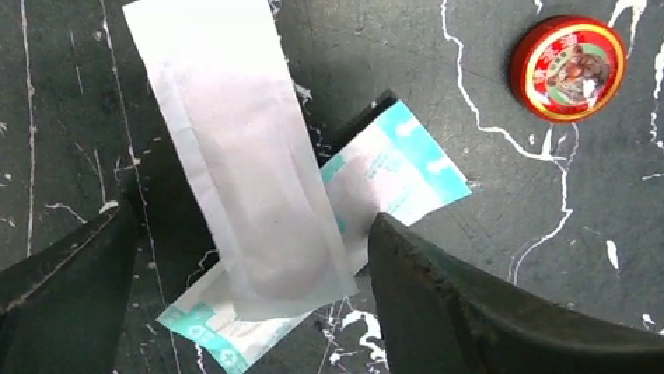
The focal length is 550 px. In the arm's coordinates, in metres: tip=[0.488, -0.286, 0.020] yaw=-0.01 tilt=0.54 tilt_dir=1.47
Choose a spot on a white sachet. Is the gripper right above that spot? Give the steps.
White sachet: at (233, 161)
Spot straight below the gripper: (250, 220)
Offset right in the picture: about -0.004 m
Offset up in the picture: about 0.022 m
Picture right, in the arm's axes = (cos(yaw), sin(yaw)) = (cos(-0.01), sin(-0.01)) = (1.000, -0.010)
Picture up, in the arm's axes = (-sin(yaw), cos(yaw)) = (0.010, 1.000)
Move = offset right * picture right + offset up * picture up = -0.004 * (1.000, -0.010) + 0.022 * (0.010, 1.000) = (-0.004, 0.022) m
Goal = tip + move = (0.488, -0.286) + (-0.004, 0.022) = (0.484, -0.264) m
Length of the move = sqrt((-0.004)^2 + 0.022^2) = 0.022 m
Lined up (within 0.02 m)? 0.022 >= 0.02, so no
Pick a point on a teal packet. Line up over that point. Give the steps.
Teal packet: at (401, 168)
Spot straight below the gripper: (250, 220)
Offset right in the picture: about 0.040 m
Offset up in the picture: about 0.015 m
Picture right, in the arm's axes = (cos(yaw), sin(yaw)) = (cos(-0.01), sin(-0.01)) = (1.000, -0.010)
Picture up, in the arm's axes = (-sin(yaw), cos(yaw)) = (0.010, 1.000)
Move = offset right * picture right + offset up * picture up = 0.040 * (1.000, -0.010) + 0.015 * (0.010, 1.000) = (0.040, 0.015) m
Goal = tip + move = (0.488, -0.286) + (0.040, 0.015) = (0.528, -0.271) m
Length of the move = sqrt(0.040^2 + 0.015^2) = 0.043 m
Already lined up (within 0.02 m)? 0.043 >= 0.02, so no
